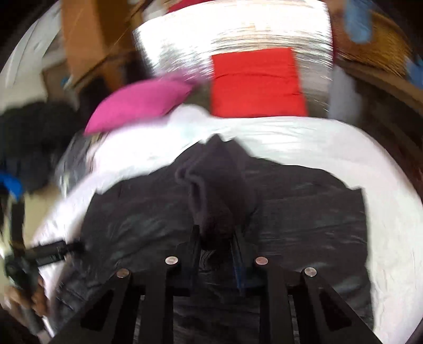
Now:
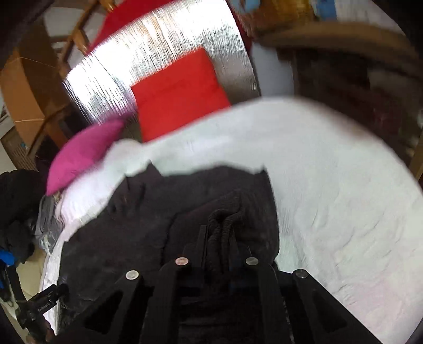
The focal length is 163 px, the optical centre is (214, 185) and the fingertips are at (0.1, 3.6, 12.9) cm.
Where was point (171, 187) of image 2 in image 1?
[267, 171]
